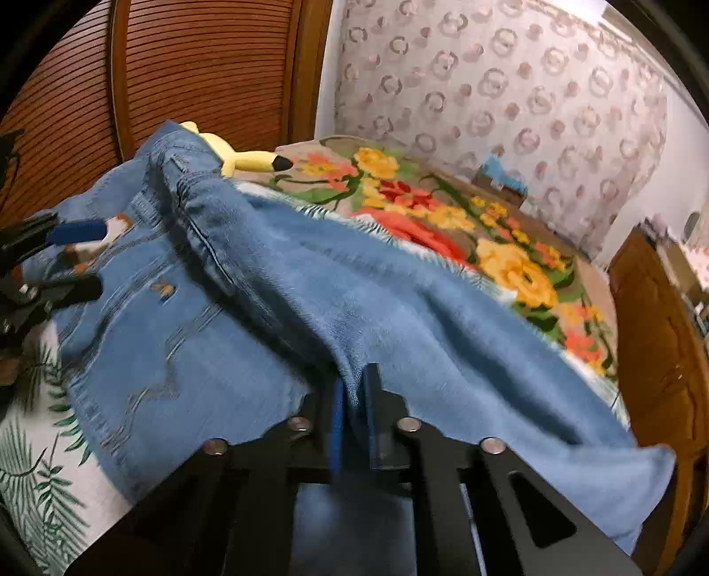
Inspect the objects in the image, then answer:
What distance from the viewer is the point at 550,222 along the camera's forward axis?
1.440 m

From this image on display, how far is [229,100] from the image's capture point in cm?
70.5

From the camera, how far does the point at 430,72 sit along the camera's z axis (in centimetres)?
124.2

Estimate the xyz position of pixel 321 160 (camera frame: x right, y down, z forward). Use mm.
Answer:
(-101, -566, 978)

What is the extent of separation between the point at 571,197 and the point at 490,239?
111.0 cm

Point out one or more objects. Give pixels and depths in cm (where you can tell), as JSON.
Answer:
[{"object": "louvred door", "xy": [177, 67]}, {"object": "yellow plush toy", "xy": [248, 160]}, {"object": "floral blanket", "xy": [510, 248], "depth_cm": 85.1}, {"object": "jeans", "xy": [399, 301]}, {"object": "leaf-print sheet", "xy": [36, 465]}]

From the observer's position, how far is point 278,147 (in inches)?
40.09

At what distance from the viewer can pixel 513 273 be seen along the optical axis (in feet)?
2.516

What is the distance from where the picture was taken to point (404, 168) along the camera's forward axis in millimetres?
1073

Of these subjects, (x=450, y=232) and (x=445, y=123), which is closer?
(x=450, y=232)

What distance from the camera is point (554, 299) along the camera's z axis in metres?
0.734

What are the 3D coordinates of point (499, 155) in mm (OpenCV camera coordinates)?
(962, -956, 1400)

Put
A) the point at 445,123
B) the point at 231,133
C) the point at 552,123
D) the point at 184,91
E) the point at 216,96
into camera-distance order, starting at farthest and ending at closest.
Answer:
the point at 445,123 > the point at 552,123 > the point at 231,133 > the point at 216,96 > the point at 184,91

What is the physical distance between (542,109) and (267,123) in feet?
5.065

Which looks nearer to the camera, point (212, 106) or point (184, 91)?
point (184, 91)

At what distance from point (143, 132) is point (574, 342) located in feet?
4.522

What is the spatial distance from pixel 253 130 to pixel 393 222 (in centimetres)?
66.4

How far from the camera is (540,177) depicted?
1321 mm
